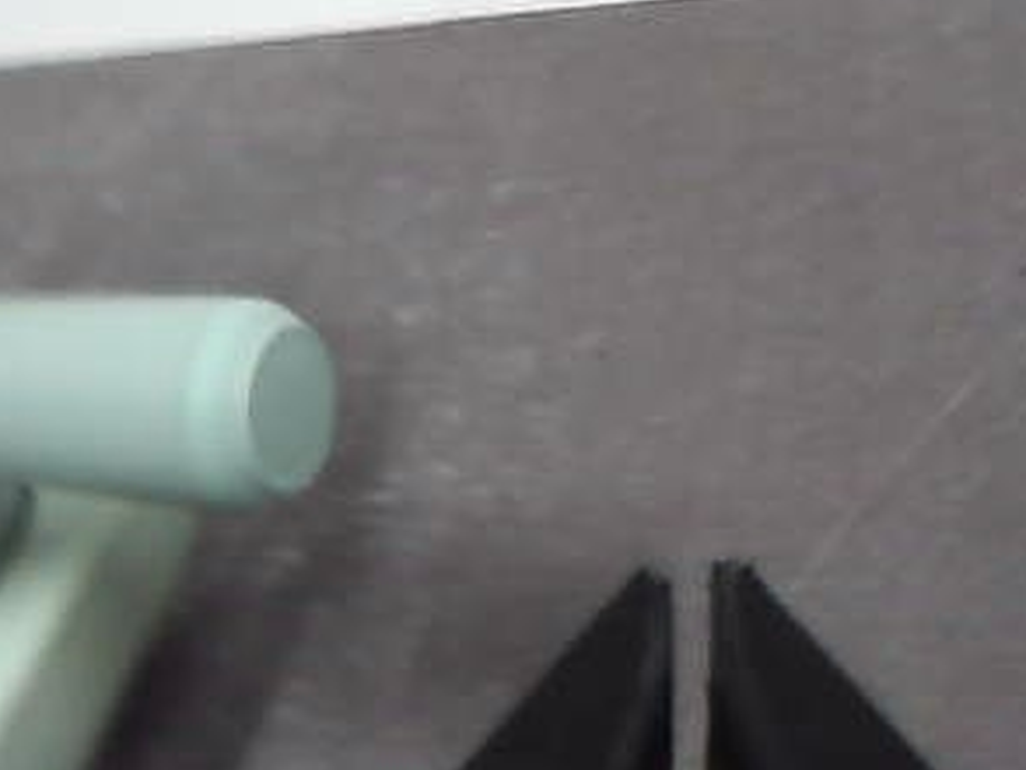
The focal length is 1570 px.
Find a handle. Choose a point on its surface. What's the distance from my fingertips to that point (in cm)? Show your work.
Where the fingertips would meet: pixel (695, 622), depth ≈ 12.3 cm
Handle: pixel (169, 397), depth ≈ 22.6 cm
Forward = object depth - fingertip depth = 22.6 - 12.3 = 10.3 cm
Right of the fingertips ≈ -7.4 cm
Down from the fingertips ≈ -0.8 cm
Distance = sqrt(forward^2 + right^2 + down^2) = sqrt(10.3^2 + (-7.4)^2 + (-0.8)^2) = 12.7 cm
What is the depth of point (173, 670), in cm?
35.1
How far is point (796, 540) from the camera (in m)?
0.364
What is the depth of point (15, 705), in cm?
26.7
